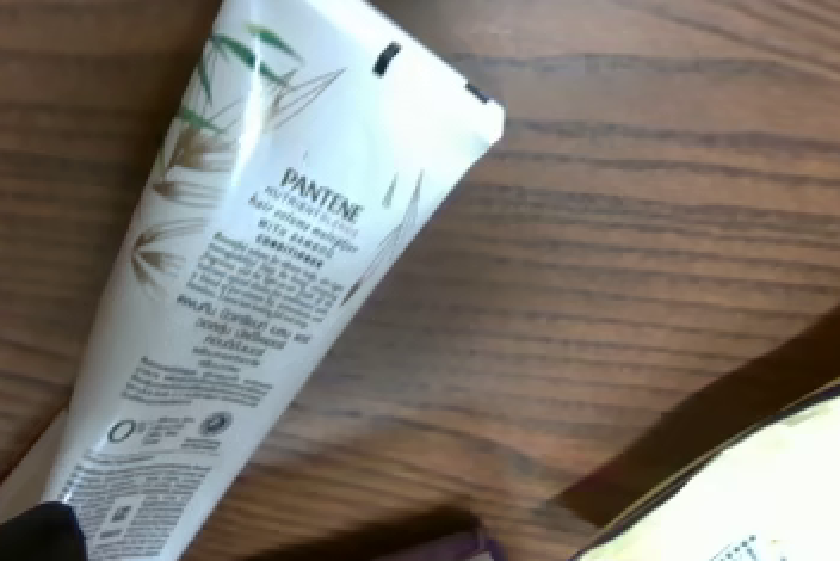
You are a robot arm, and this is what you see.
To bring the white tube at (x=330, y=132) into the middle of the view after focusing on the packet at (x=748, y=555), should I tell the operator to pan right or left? Left.
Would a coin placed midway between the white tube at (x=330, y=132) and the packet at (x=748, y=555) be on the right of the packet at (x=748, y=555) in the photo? No.
